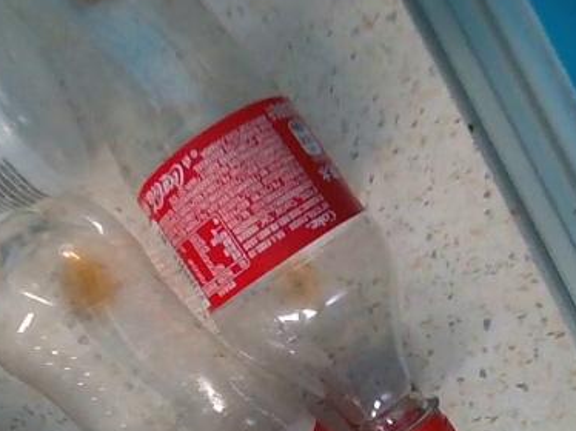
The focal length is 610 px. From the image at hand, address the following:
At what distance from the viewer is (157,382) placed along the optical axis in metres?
0.21

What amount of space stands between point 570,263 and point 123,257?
0.17 metres

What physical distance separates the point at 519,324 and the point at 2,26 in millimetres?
212

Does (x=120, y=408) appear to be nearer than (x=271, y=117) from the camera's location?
No

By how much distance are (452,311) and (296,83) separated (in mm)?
107

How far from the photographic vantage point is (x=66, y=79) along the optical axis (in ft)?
0.79

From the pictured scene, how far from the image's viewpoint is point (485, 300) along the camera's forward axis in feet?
0.77

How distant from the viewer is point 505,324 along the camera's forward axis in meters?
0.23

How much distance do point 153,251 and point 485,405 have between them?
0.462 feet

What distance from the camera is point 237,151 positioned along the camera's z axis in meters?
0.18

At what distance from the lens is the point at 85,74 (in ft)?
0.81

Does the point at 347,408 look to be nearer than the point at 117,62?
Yes

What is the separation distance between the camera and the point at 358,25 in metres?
0.25

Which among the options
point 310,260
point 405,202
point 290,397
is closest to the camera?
point 310,260

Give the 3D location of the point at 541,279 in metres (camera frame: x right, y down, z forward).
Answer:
(0.095, 0.025, 0.236)

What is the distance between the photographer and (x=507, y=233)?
23.8 centimetres

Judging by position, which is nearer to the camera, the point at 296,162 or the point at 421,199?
the point at 296,162

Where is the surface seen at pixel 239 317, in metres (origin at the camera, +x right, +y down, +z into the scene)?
(-0.015, 0.032, 0.185)

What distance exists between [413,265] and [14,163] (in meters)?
0.15

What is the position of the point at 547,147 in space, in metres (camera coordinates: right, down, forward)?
(0.100, -0.026, 0.248)

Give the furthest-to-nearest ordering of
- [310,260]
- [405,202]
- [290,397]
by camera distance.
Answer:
[405,202] > [290,397] > [310,260]

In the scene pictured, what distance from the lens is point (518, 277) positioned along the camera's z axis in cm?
23.6

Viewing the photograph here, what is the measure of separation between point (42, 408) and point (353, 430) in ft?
0.41
